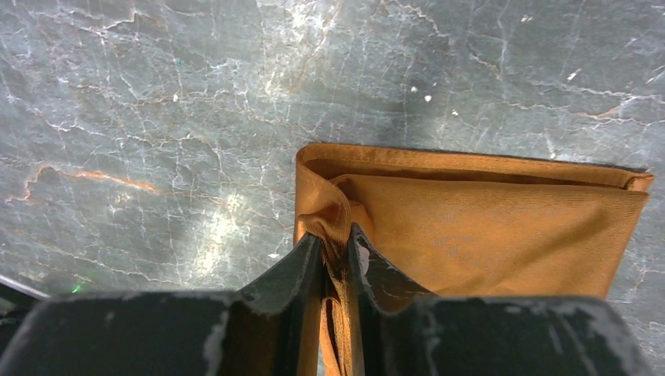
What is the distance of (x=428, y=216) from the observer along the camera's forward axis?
0.17 metres

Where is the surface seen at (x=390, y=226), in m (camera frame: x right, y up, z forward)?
(0.027, -0.020, 0.176)

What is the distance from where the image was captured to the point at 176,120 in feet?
0.57

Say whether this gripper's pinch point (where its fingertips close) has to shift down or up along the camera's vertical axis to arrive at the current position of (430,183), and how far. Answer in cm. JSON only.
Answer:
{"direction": "up", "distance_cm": 2.1}

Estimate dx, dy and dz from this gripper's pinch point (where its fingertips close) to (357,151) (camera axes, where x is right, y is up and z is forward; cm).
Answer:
(1.2, 3.7, 1.6)

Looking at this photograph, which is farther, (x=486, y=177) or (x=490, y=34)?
(x=486, y=177)

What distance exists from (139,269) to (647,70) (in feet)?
1.00

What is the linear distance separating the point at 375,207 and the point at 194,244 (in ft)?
0.42

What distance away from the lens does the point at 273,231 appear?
7.99 inches

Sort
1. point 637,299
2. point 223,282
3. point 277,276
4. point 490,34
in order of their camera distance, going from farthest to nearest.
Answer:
point 223,282, point 637,299, point 490,34, point 277,276

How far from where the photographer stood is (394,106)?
15.1 centimetres

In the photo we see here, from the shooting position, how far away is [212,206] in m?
0.20

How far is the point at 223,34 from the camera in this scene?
147mm

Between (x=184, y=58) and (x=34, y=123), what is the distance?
0.11 meters

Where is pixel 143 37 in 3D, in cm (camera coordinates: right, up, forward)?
(-8.9, 7.0, 15.4)

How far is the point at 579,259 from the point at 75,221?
11.96 inches

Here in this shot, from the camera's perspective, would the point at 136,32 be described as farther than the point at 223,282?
No

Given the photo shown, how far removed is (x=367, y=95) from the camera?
151mm

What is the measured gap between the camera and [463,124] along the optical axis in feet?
0.49

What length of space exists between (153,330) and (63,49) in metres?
0.20

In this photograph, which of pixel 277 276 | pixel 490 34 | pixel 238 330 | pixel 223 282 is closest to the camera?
pixel 238 330

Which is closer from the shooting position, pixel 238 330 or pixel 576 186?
pixel 238 330

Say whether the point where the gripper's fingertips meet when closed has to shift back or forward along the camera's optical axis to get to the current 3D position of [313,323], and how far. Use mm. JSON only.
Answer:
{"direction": "back", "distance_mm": 59}

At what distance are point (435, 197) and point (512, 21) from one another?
78 millimetres

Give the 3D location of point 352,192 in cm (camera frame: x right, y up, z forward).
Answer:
(0.7, -0.2, 16.9)

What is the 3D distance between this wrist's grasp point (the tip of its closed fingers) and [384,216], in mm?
35

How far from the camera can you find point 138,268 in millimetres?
245
